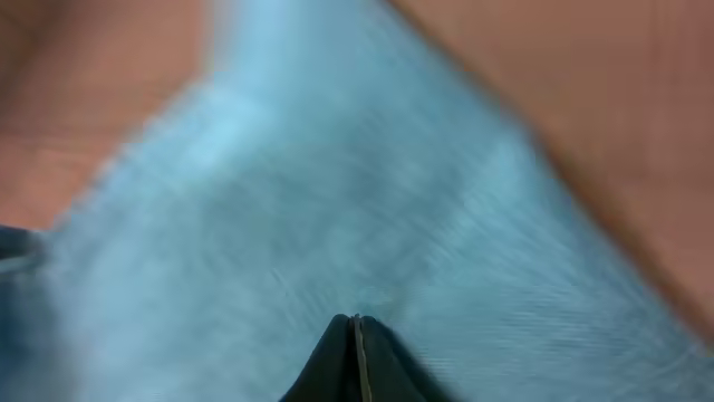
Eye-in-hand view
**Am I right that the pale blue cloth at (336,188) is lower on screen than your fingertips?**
no

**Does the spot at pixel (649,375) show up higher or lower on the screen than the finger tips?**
lower

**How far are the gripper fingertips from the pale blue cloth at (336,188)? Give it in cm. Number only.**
7.6

